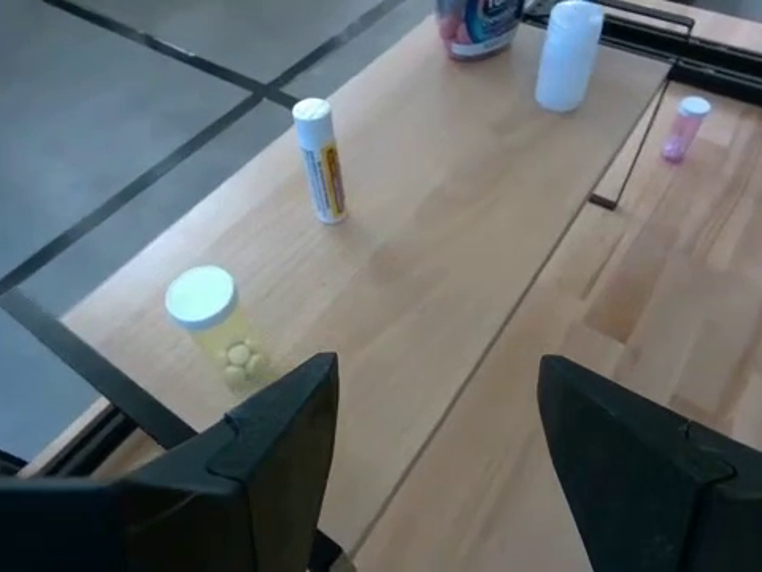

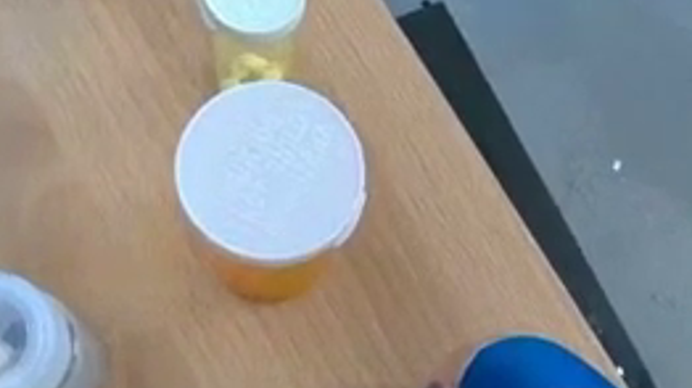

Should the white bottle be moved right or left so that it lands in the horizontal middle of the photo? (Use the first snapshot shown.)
left
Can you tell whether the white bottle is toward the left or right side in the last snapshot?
left
